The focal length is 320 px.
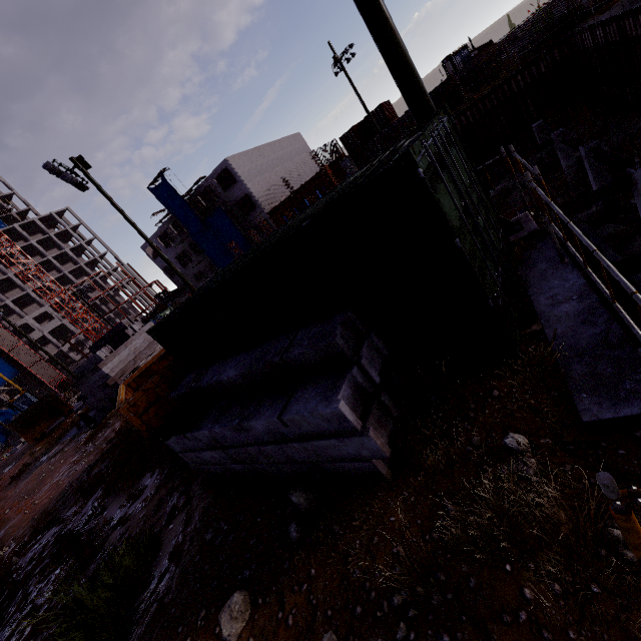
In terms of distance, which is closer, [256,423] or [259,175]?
[256,423]

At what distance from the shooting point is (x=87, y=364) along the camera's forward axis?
1750cm

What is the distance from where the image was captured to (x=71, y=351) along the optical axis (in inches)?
2667

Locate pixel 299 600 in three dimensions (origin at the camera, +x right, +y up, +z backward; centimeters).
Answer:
(-20, -266, -305)

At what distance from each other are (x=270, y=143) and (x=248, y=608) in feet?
191

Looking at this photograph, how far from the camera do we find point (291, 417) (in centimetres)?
350

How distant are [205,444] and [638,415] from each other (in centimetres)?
506

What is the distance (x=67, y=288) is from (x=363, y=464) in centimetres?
8090

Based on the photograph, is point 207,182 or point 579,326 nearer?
point 579,326

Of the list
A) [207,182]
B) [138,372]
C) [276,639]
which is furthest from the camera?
[207,182]

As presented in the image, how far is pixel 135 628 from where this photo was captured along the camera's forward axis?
13.5 feet

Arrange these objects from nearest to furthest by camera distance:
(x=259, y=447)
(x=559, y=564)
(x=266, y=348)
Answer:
(x=559, y=564), (x=259, y=447), (x=266, y=348)

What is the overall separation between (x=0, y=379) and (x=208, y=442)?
235ft

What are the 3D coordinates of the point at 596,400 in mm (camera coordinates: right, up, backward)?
(2423, -699, -2814)

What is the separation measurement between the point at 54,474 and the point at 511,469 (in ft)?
61.4

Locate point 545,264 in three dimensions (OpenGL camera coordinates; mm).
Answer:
(3278, 810, -4672)

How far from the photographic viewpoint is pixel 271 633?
296 centimetres

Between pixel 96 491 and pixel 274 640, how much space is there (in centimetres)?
902

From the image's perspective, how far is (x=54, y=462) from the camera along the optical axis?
16.0 meters

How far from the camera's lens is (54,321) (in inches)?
2518

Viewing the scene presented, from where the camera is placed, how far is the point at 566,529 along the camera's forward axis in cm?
212

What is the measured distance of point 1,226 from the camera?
64.6m

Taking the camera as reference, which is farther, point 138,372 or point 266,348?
point 138,372
